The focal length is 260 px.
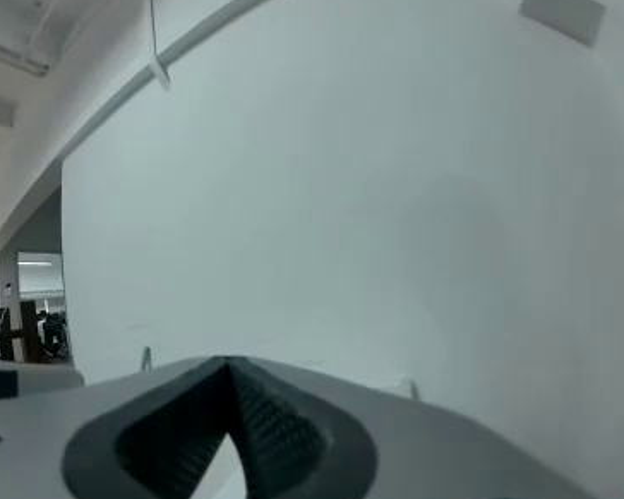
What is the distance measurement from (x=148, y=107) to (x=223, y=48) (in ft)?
1.42

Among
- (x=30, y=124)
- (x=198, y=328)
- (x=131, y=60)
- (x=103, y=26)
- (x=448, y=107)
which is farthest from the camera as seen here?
(x=30, y=124)

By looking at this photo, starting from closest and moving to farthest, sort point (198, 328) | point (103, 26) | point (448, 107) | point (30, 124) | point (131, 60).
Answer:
1. point (448, 107)
2. point (198, 328)
3. point (131, 60)
4. point (103, 26)
5. point (30, 124)

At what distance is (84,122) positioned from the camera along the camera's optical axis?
94.0 cm

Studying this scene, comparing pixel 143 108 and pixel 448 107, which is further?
pixel 143 108

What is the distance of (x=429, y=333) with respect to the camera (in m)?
0.61

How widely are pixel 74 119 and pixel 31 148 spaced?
94.4 cm

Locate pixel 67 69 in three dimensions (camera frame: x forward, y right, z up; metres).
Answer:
(1.113, -1.791, 1.421)

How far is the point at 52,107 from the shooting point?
3.782ft

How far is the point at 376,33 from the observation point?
64.2 cm

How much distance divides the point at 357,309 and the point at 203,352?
502mm

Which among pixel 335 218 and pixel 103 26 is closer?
pixel 335 218

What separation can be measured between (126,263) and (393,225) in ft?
3.23

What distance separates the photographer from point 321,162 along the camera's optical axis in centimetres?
68.4

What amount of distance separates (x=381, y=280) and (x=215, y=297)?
48.0 cm

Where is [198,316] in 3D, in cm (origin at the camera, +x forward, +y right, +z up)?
(77.2, -35.7, -22.6)

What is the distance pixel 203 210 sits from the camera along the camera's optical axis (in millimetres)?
779

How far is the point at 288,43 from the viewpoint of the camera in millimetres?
710

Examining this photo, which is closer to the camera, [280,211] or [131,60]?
[280,211]

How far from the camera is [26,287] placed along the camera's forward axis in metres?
2.50

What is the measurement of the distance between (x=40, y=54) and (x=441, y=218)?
120.16 inches

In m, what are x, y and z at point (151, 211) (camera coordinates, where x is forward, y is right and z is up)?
(0.843, -0.602, 0.140)

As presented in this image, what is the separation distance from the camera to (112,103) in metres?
0.91
